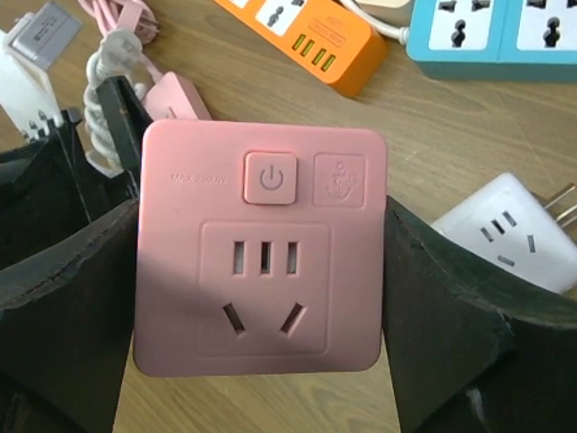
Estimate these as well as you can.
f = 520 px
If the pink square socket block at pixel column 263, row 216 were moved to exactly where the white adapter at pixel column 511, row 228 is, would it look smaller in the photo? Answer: Yes.
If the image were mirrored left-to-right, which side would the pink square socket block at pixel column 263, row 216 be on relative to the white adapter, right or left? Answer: Right.
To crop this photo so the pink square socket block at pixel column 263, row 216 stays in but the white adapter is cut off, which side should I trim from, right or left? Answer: Right.
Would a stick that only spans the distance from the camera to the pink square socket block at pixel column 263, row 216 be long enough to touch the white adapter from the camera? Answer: No.
